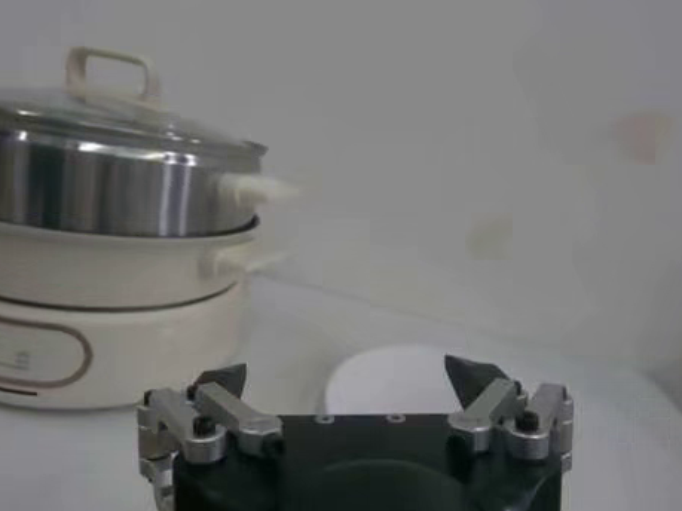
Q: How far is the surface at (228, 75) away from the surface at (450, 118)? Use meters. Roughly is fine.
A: 0.36
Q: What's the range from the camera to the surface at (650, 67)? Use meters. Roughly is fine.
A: 0.64
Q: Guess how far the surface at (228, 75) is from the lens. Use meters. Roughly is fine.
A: 0.78
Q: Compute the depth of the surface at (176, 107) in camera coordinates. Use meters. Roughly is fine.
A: 0.81
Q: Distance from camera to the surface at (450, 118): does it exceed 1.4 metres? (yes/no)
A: no
